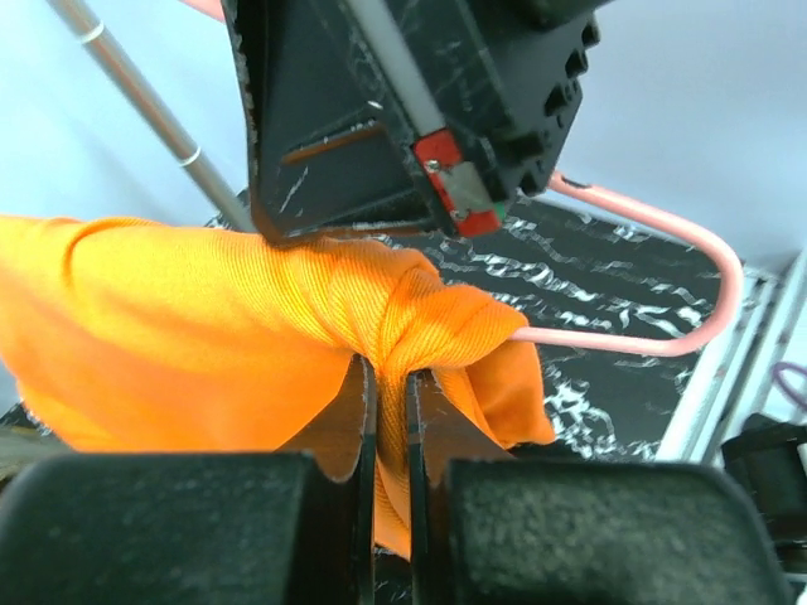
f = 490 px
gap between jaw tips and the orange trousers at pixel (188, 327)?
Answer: 77mm
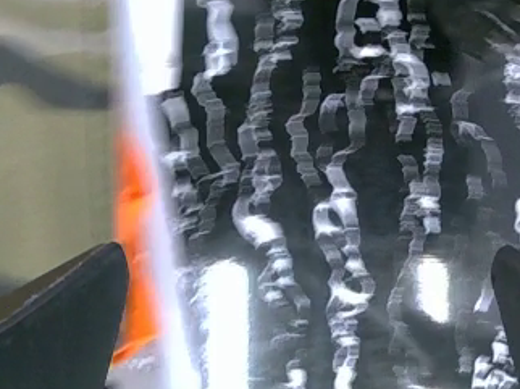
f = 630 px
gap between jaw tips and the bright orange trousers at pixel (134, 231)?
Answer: 152mm
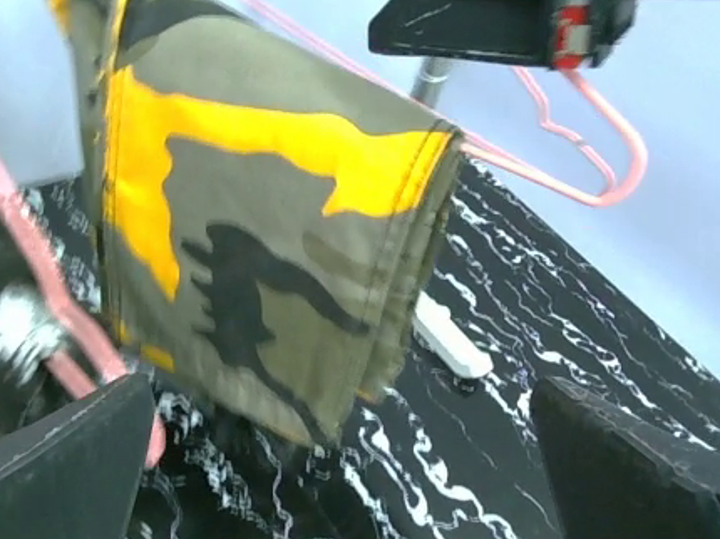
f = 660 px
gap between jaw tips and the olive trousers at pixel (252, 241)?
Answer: 215mm
